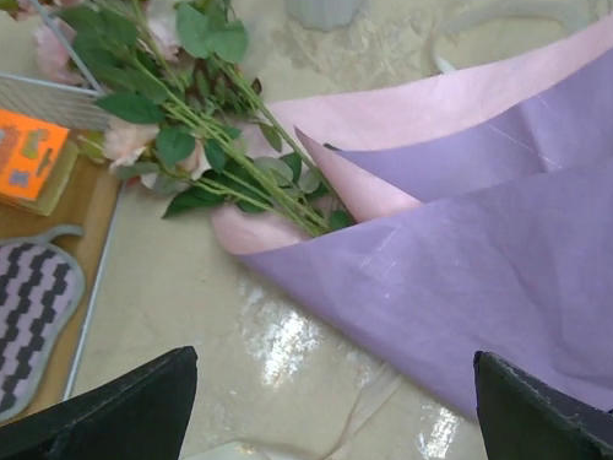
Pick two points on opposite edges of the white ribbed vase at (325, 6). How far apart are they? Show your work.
True size: about 7.9 cm
Edges: (287, 6), (361, 6)
Size in the image = 361 - 287 = 74 px
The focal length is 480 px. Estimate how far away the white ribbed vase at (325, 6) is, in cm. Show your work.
Distance = focal length * true size / size in the image = 480 * 7.9 / 74 = 51.2 cm
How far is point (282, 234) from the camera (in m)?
0.461
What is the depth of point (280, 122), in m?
0.490
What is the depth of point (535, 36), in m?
0.544
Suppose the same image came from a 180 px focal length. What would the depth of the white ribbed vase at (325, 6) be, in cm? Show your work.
Distance = focal length * true size / size in the image = 180 * 7.9 / 74 = 19.2 cm
